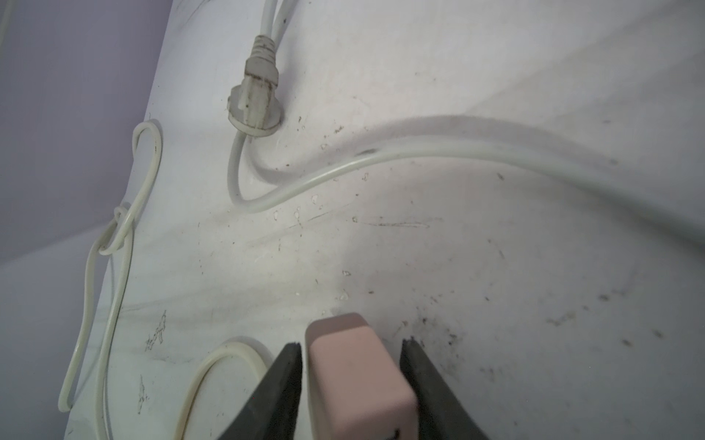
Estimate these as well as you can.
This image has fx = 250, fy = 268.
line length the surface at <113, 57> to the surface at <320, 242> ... 414 millimetres.
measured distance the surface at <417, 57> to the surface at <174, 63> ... 318 millimetres.
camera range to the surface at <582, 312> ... 80 millimetres.
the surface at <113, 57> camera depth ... 332 millimetres.
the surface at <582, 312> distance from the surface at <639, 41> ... 85 millimetres.
